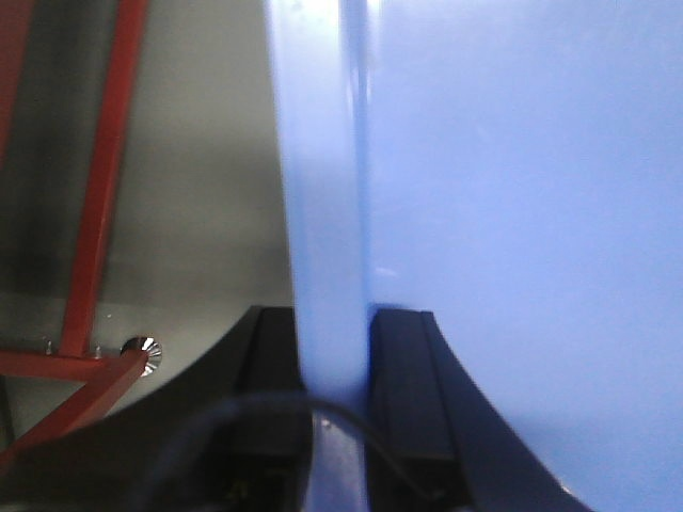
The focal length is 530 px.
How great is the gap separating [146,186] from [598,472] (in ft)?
3.157

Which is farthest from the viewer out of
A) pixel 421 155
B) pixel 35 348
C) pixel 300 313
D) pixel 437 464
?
pixel 35 348

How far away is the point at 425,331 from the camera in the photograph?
11.1cm

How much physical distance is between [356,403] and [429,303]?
0.171 feet

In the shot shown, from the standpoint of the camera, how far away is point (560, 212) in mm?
144

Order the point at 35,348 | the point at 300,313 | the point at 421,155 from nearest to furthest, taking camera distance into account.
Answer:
1. the point at 300,313
2. the point at 421,155
3. the point at 35,348

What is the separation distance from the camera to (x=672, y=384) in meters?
0.164

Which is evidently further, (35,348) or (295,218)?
(35,348)

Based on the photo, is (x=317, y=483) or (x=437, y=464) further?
(x=317, y=483)

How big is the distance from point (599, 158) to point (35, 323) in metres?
1.062

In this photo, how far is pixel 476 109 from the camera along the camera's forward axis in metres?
0.135

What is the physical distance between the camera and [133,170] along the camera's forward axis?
101.1cm

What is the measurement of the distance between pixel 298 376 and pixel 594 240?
0.098m

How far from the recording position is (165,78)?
105.1 centimetres

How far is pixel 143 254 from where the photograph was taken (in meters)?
0.986

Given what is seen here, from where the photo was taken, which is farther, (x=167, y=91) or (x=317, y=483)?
(x=167, y=91)

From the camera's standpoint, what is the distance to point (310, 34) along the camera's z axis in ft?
0.258

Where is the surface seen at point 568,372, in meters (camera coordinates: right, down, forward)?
(0.071, 0.041, 0.157)

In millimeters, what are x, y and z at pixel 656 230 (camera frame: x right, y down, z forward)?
(92, 0, 149)

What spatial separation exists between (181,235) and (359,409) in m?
0.923

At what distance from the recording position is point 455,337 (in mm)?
151

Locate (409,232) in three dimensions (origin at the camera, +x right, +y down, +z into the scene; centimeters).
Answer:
(2.2, 0.0, 14.6)

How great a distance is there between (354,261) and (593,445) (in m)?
0.125
